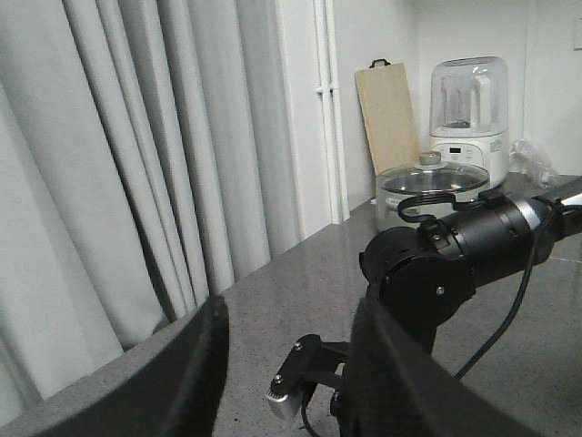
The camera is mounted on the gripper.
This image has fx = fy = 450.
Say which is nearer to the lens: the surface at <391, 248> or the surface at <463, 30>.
The surface at <391, 248>.
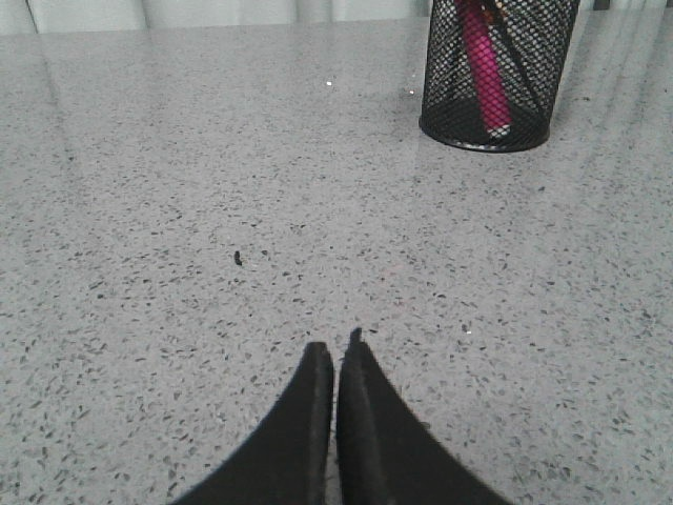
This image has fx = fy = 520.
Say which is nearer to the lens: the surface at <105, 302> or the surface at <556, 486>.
The surface at <556, 486>.
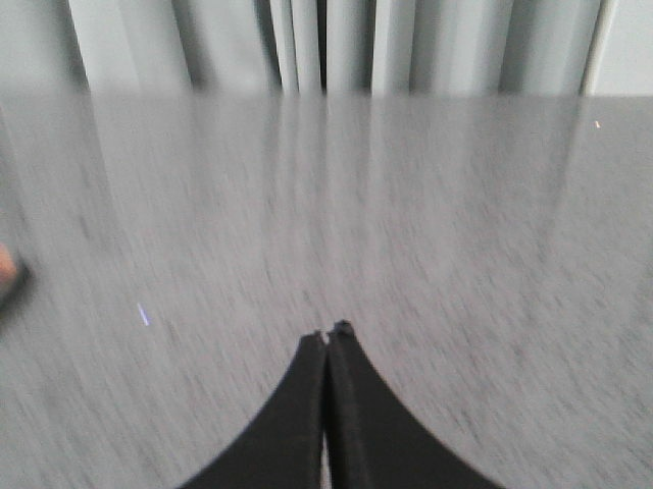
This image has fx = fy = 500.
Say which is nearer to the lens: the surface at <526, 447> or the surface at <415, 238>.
The surface at <526, 447>.
